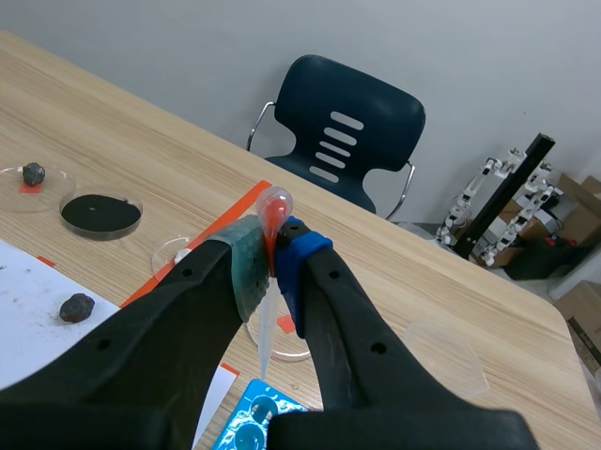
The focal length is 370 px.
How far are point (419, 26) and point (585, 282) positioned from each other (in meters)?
1.469

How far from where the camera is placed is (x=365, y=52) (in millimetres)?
1272

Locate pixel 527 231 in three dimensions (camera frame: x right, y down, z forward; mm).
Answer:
(1125, 41, 1854)

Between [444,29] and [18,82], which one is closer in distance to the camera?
[18,82]

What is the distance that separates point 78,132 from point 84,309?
1.102 ft

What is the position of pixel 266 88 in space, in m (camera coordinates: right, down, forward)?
(-0.140, -0.472, 1.284)

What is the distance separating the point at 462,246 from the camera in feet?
6.093

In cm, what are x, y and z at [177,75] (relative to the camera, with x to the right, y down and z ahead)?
(-41.1, -47.1, 116.1)

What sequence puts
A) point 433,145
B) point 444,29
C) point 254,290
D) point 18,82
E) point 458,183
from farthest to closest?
point 458,183 > point 433,145 > point 444,29 > point 18,82 > point 254,290

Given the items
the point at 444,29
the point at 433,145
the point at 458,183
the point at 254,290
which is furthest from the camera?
the point at 458,183

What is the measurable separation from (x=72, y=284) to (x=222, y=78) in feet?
3.329

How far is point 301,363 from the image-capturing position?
0.376 m

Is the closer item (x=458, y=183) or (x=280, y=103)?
(x=280, y=103)

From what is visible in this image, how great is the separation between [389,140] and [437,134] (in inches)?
24.06

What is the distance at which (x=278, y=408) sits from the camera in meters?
0.260

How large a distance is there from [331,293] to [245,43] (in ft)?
4.054

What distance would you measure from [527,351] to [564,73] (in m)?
1.471

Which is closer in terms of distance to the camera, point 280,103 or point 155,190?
point 155,190

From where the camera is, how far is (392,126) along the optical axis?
1074mm

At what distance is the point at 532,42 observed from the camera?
53.59 inches

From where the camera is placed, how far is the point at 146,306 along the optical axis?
2.68 inches

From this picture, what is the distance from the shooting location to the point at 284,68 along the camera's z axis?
1.246 m

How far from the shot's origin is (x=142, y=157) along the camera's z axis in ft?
1.811
